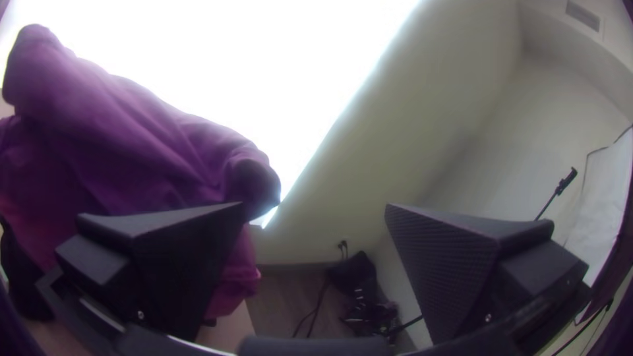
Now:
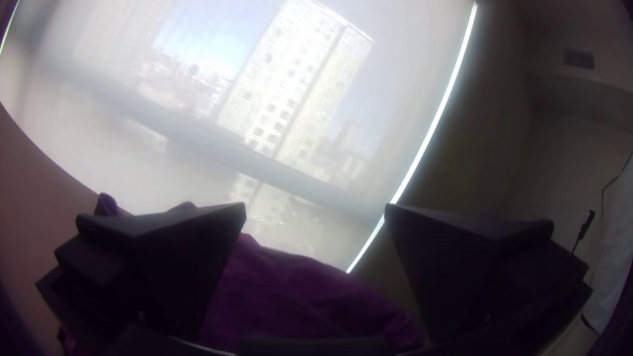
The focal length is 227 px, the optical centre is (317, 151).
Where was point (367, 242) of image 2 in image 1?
[318, 139]
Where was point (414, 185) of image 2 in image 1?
[372, 82]
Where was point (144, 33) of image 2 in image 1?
out of view
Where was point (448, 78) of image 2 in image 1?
out of view
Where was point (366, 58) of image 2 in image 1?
out of view
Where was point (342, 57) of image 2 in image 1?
out of view
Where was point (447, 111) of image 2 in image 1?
[416, 9]
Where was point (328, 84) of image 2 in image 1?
out of view
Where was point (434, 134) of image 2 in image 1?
[399, 30]
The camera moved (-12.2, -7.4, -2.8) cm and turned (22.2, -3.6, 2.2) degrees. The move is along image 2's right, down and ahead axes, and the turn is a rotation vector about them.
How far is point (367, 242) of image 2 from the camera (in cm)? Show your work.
In image 1: (318, 139)
Lens distortion: too large to triangulate
Estimated depth: about 74.1 cm
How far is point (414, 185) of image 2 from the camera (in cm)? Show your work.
In image 1: (372, 82)
Lens distortion: too large to triangulate
Estimated depth: about 72.3 cm
